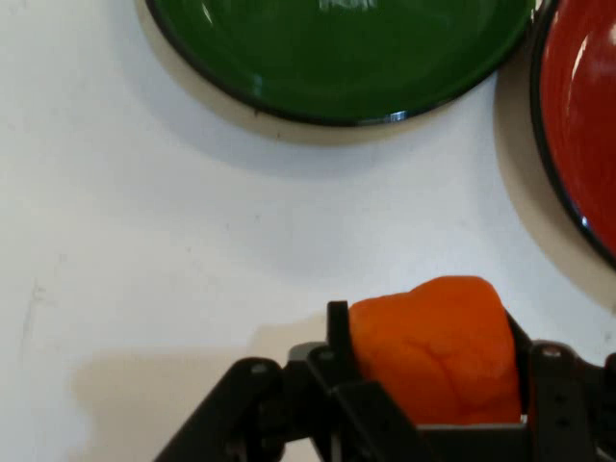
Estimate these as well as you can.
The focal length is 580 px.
Estimate depth: the spot at (x=477, y=48). A rough figure will do. Reply in plain English.

Around 32 cm.

camera to the red plate distance pls
A rough figure will do. Reply in plain English.

The camera is 31 cm from the red plate.

Point to a green plate.

(x=337, y=58)

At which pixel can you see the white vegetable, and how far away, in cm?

There isn't a white vegetable in this view.

distance from camera to the spot at (x=437, y=266)? A rough figure will do. Reply in plain English.

Approximately 31 cm.

